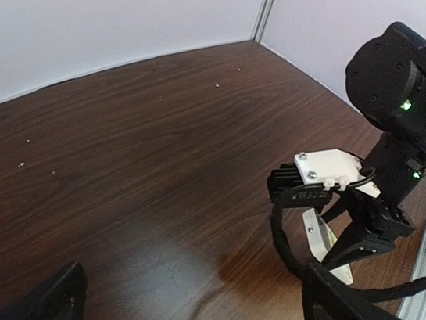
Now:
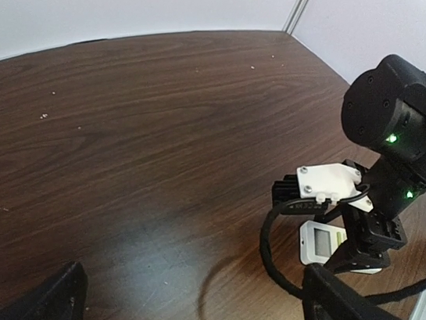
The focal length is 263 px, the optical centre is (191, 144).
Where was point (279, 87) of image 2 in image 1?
[245, 101]
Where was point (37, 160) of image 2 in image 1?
[19, 207]
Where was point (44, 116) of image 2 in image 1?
[22, 164]
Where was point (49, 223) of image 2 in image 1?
[35, 263]
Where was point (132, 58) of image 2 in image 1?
[98, 95]
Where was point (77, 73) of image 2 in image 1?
[48, 118]
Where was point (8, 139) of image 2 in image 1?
out of view
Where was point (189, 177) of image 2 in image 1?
[156, 208]
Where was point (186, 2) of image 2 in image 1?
[147, 30]
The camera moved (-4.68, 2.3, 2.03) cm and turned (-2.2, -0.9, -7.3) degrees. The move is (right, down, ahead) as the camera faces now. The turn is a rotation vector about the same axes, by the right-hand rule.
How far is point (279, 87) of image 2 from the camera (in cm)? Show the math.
Same point in image 1: (245, 101)
Lens distortion: too large to triangulate
Depth ≈ 51.1 cm
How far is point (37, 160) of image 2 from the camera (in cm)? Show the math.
Same point in image 1: (19, 207)
Lens distortion: too large to triangulate
Depth ≈ 27.3 cm
